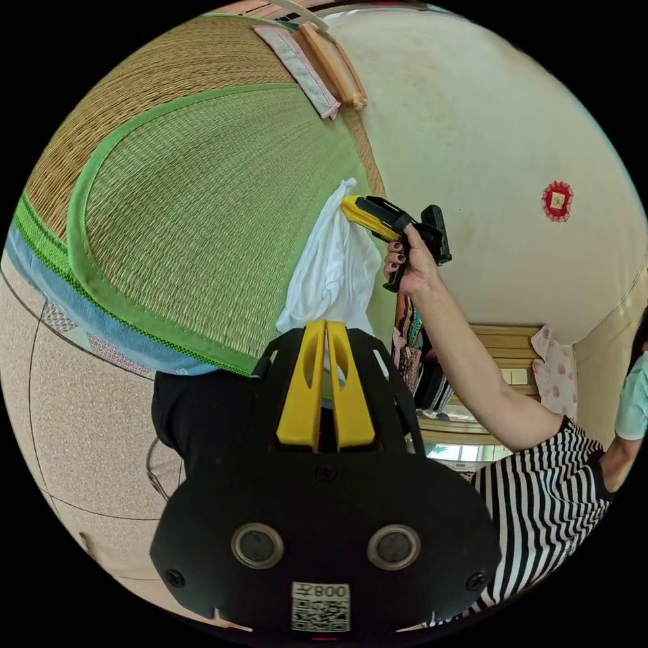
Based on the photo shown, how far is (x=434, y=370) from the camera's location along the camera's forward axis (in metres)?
1.432

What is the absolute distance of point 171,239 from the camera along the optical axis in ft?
0.355

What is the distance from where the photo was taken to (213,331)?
0.151 meters

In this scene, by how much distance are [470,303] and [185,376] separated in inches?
80.64

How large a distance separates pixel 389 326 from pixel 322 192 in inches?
31.04

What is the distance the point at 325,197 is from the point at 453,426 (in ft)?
6.743

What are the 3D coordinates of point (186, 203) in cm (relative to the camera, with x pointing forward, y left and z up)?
(11.2, 11.9, 10.8)

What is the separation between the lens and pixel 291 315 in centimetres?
22.8

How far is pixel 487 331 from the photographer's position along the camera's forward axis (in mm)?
1622

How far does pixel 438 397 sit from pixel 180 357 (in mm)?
1683

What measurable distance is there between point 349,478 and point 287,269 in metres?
0.244

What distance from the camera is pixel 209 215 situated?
0.447 ft

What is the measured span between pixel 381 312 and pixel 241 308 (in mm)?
693

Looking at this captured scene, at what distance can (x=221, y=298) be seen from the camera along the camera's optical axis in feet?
0.522

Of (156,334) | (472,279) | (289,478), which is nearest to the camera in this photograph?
(289,478)

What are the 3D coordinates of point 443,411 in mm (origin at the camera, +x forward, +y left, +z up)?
(1552, -1151, -795)

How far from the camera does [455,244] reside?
1.027 m

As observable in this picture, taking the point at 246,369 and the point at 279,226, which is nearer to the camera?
the point at 246,369

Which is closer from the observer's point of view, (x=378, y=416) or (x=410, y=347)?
(x=378, y=416)

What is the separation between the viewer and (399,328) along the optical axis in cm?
122.9

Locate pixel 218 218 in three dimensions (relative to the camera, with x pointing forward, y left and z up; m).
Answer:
(0.145, 0.104, 0.107)

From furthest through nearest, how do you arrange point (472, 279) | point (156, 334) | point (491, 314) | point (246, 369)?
point (491, 314), point (472, 279), point (246, 369), point (156, 334)

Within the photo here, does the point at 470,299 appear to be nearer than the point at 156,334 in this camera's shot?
No
